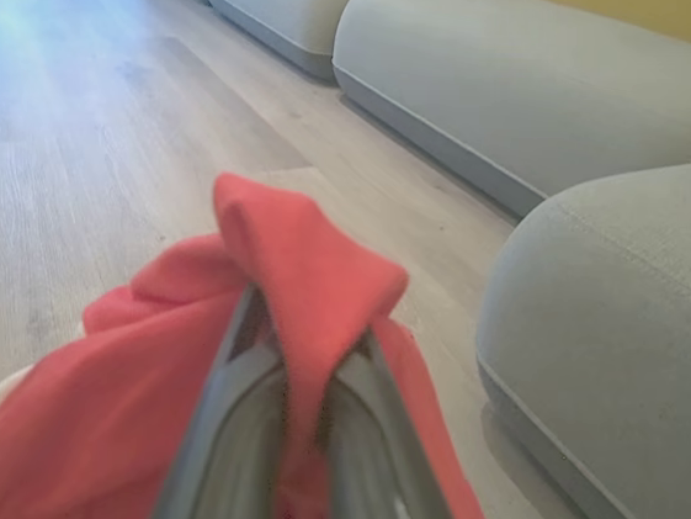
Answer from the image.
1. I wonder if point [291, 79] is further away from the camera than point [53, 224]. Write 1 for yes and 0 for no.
1
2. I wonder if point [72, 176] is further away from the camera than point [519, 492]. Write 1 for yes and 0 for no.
1
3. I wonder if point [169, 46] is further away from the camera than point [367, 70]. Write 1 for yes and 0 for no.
1
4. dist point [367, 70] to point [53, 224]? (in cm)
95 cm
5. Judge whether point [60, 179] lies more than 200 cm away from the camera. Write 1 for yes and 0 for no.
0
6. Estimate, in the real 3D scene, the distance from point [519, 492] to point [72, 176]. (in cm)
106 cm
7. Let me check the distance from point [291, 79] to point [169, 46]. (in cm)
56 cm
